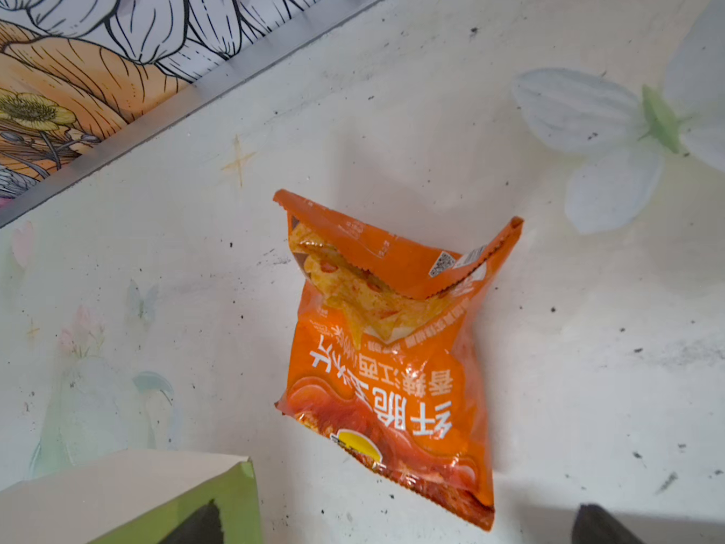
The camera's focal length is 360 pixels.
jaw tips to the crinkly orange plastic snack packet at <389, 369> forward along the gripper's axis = 5.7 centimetres
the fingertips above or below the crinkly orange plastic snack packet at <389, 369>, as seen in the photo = below
